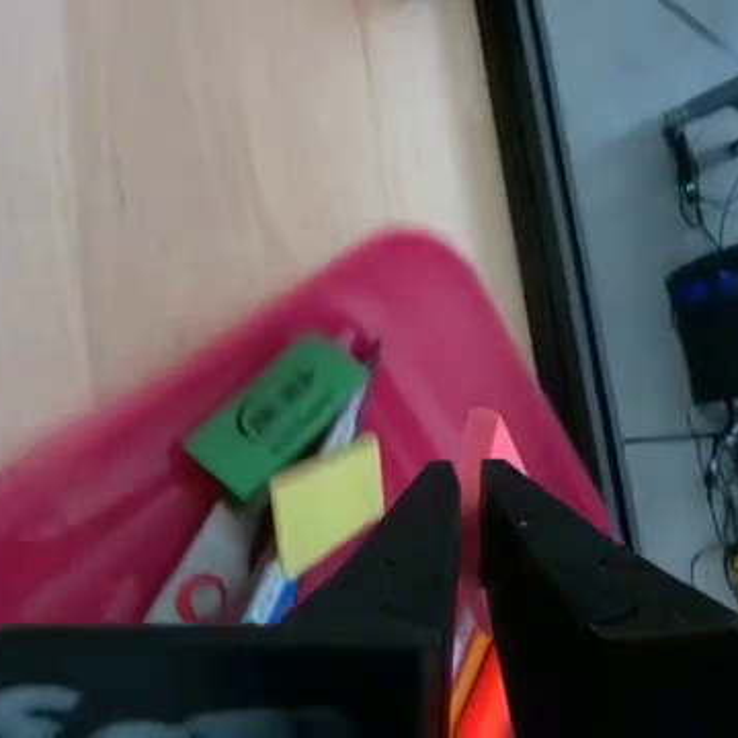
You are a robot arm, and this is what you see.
(1) What does the green eraser near (277, 417) measure across (cm)?
Solution: 2.1 centimeters
(2) What is the maximum extent of the green eraser near (277, 417) (cm)?
Solution: 4.6 centimeters
(3) What's the distance between the box near (50, 536) and the yellow eraser near (329, 503) (cm)?
Solution: 5.8 centimeters
